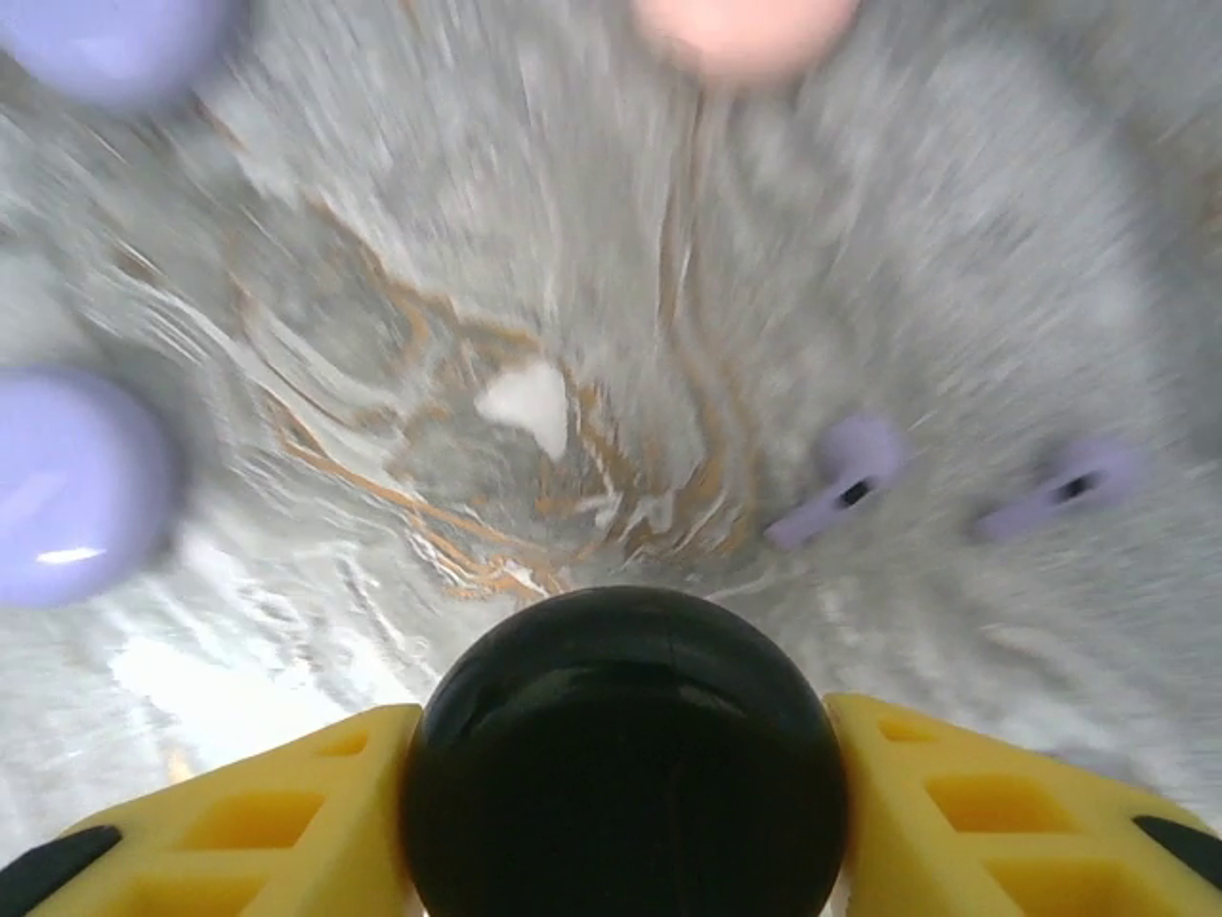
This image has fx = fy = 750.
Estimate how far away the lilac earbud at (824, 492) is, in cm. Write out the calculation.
Actual size ~ 3.5 cm
Edges: (774, 543), (893, 424)
Apparent size = sqrt((893 - 774)**2 + (543 - 424)**2) = 168 px
Depth = focal length * actual size / apparent size = 750 * 3.5 / 168 = 15.6 cm
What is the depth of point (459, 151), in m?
0.165
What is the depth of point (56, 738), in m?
0.163
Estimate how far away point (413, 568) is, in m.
0.162
